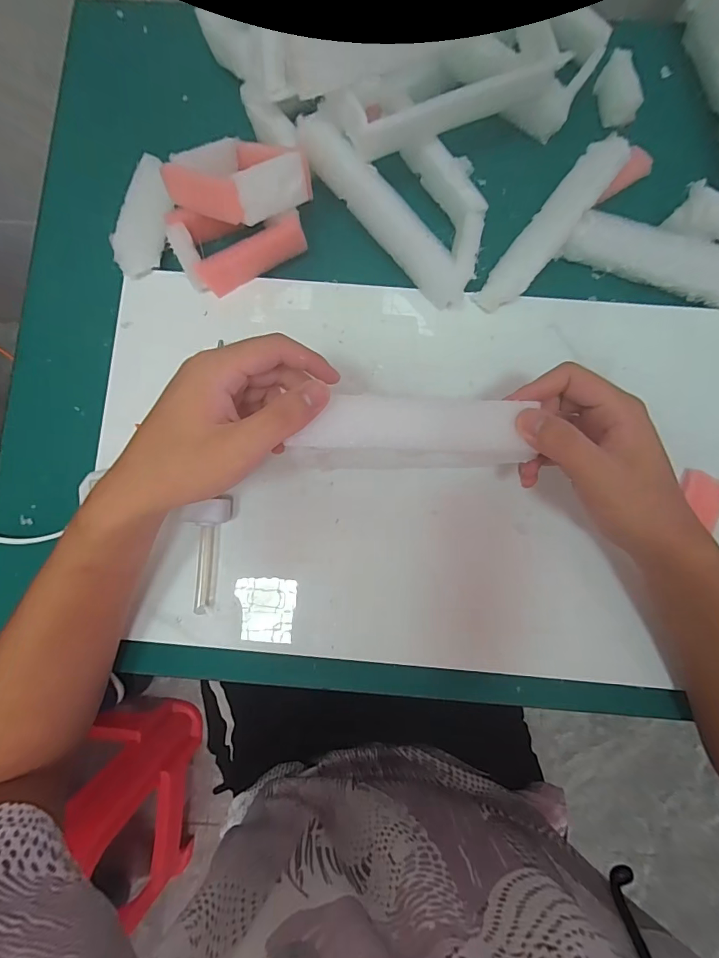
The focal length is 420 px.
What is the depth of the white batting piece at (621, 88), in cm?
35.5
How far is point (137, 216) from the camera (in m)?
0.339
